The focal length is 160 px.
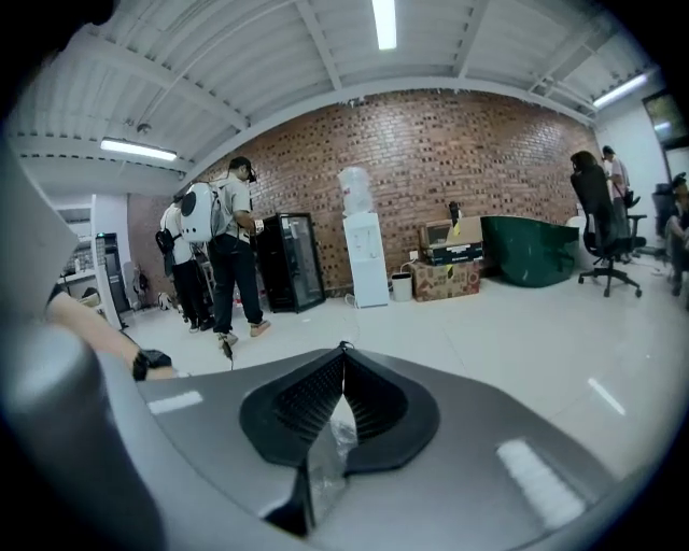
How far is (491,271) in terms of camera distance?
1532 millimetres

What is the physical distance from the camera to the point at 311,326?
132.2 cm

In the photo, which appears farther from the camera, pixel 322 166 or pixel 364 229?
pixel 322 166

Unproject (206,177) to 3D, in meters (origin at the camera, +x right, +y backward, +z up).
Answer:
(-2.337, -2.010, 1.569)

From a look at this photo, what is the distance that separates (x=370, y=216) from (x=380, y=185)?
59.0 centimetres

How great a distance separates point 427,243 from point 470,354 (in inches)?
39.70

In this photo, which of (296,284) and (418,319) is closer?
(418,319)

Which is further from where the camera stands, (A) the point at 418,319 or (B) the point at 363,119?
(B) the point at 363,119

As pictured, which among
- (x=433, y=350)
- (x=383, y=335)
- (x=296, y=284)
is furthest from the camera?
(x=296, y=284)

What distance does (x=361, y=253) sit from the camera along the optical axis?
4.662ft

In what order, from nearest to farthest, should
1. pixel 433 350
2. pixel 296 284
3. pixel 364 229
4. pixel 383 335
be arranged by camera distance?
1. pixel 433 350
2. pixel 383 335
3. pixel 364 229
4. pixel 296 284

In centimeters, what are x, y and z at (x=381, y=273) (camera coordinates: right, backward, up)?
(32.7, -141.7, -3.5)

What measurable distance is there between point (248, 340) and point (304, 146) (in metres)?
2.198

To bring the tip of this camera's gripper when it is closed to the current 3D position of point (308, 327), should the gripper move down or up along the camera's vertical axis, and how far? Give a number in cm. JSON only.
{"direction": "down", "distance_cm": 43.5}

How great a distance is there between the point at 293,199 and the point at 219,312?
1483 millimetres

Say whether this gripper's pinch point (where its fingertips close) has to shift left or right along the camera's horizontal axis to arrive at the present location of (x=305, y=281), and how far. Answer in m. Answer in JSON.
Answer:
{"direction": "left", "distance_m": 0.434}

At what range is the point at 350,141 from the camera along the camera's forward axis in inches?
62.68

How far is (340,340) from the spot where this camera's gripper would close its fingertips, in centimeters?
102.9

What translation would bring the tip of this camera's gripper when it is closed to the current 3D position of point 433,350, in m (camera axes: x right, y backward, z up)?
(0.482, -0.650, -0.379)

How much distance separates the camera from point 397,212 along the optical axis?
1.669 meters

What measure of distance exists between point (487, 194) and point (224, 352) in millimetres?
2997

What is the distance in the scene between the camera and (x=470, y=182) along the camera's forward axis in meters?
1.429

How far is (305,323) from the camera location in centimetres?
140.3

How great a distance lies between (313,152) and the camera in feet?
5.540

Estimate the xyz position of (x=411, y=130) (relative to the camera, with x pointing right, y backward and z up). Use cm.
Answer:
(76.6, -143.9, 159.5)

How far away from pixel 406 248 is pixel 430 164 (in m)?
0.995

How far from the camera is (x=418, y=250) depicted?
1701 mm
